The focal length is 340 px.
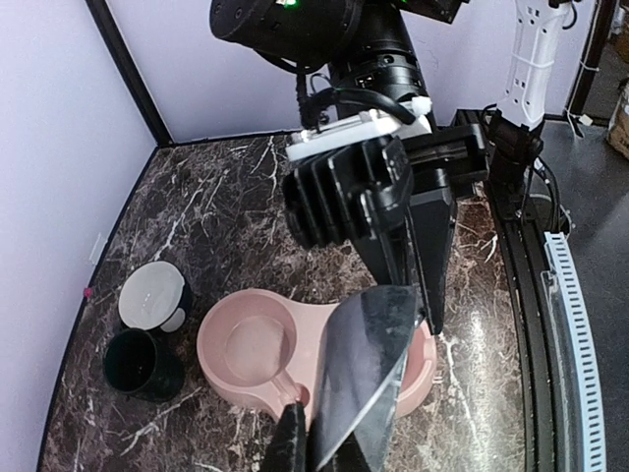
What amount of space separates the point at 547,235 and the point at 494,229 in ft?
0.32

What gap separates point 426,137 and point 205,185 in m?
0.56

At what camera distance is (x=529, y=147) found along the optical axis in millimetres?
412

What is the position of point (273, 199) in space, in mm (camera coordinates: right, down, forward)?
(-58, -67, 589)

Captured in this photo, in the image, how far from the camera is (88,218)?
1.884 feet

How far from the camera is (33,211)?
17.30 inches

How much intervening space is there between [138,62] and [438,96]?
0.69 m

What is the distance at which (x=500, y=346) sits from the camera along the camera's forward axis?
1.234ft

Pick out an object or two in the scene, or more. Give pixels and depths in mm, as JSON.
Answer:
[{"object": "pink bowl", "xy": [247, 344], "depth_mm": 432}, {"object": "dark cup", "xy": [142, 365], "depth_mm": 417}, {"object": "white-lidded cup", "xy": [152, 296], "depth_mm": 476}]

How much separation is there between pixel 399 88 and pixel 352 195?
10.8 centimetres

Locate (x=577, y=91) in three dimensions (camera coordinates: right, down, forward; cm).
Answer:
(60.3, -32.4, 53.4)

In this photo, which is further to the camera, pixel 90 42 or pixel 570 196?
pixel 90 42

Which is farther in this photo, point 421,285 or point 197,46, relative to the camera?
point 197,46

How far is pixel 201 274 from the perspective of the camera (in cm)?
52.1

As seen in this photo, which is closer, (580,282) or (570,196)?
(580,282)

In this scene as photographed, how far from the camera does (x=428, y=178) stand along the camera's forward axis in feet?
0.49

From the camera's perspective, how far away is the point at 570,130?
579mm

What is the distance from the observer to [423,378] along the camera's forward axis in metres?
0.33
